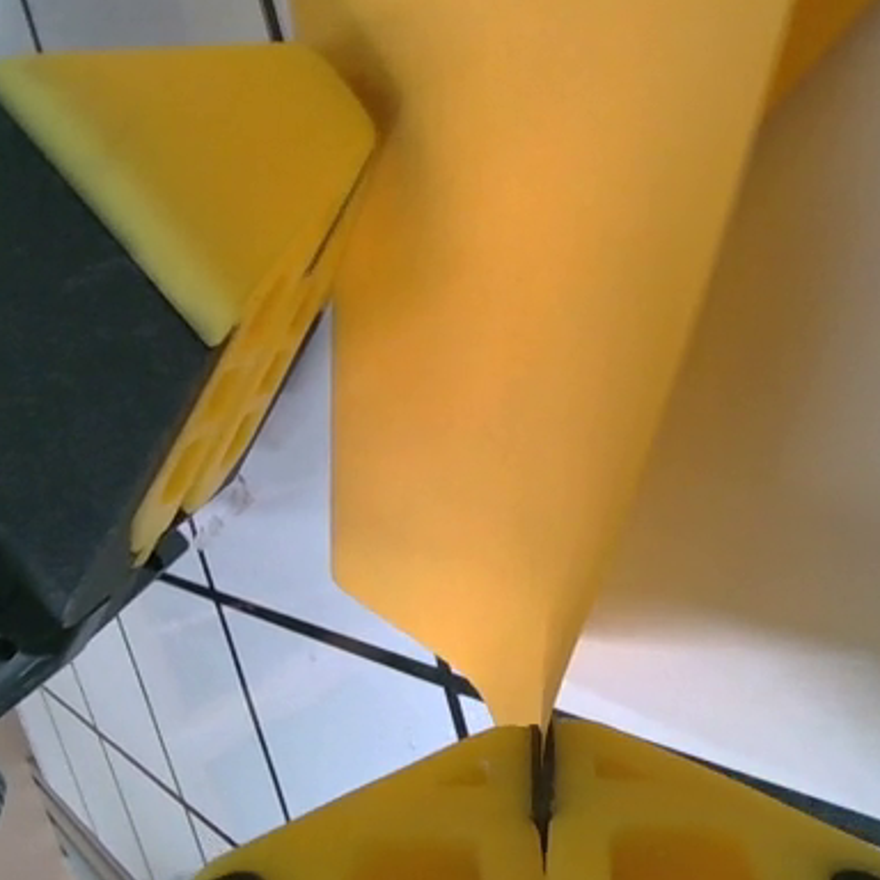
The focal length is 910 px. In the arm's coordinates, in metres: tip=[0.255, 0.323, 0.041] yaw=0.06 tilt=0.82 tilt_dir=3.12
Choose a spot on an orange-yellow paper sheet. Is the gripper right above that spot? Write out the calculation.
Orange-yellow paper sheet: at (567, 51)
Going straight down, the gripper lands at: (714, 654)
Error right in the image ≈ -0.020 m
Error up in the image ≈ 0.069 m
Image right, in the arm's axes = (cos(yaw), sin(yaw)) = (cos(0.06), sin(0.06)) = (0.998, 0.060)
Image up, in the arm's axes = (-sin(yaw), cos(yaw)) = (-0.060, 0.998)
Move = error right × image right + error up × image up = -0.020 × (0.998, 0.060) + 0.069 × (-0.060, 0.998) = (-0.024, 0.068) m
Target = tip + move = (0.255, 0.323) + (-0.024, 0.068) = (0.231, 0.391) m
Length of the move = √((-0.024)² + 0.068²) = 0.072 m
Lined up (within 0.02 m)? 0.072 ≥ 0.02, so no
